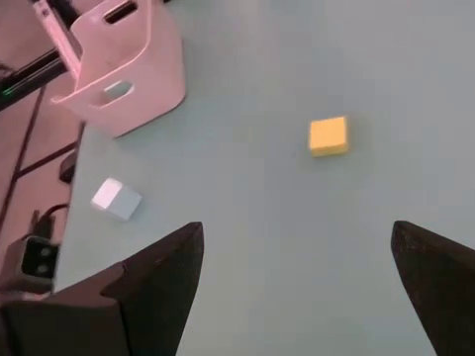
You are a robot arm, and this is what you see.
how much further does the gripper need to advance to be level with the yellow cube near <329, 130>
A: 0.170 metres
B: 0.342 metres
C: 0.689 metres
A: 0.170 metres

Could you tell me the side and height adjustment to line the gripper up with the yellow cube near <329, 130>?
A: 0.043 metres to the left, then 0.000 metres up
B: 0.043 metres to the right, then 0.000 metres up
B: 0.043 metres to the right, then 0.000 metres up

